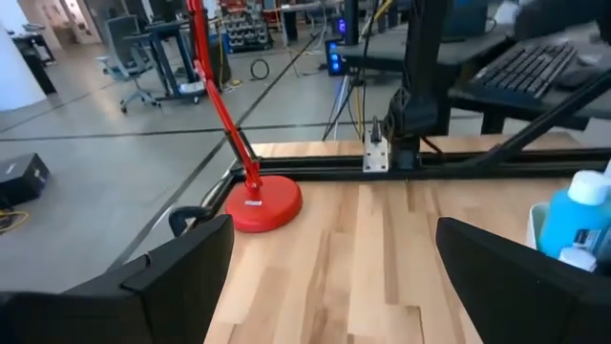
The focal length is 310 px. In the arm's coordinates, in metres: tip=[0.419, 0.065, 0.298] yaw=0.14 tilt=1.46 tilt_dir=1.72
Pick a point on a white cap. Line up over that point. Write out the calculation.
White cap: at (588, 189)
Going straight down, the gripper lands: below the image
Offset right in the image ≈ 0.241 m
Offset up in the image ≈ 0.162 m
Image right, in the arm's axes = (cos(yaw), sin(yaw)) = (cos(0.14), sin(0.14)) = (0.990, 0.140)
Image up, in the arm's axes = (-sin(yaw), cos(yaw)) = (-0.140, 0.990)
Move = offset right × image right + offset up × image up = 0.241 × (0.990, 0.140) + 0.162 × (-0.140, 0.990) = (0.216, 0.194) m
New position = tip + move = (0.419, 0.065) + (0.216, 0.194) = (0.635, 0.259) m
Distance to move = √(0.216² + 0.194²) = 0.290 m
Lined up already (within 0.02 m)? 0.290 ≥ 0.02, so no
